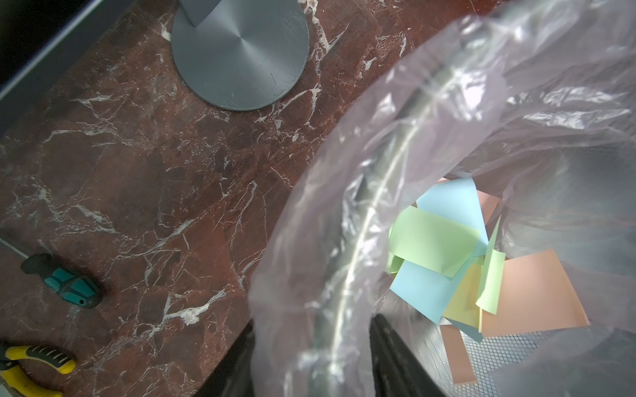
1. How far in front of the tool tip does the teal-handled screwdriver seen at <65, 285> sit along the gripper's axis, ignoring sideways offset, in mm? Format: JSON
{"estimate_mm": 138}
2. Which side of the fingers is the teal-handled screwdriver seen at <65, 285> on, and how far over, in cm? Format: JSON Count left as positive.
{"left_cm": 31.5}
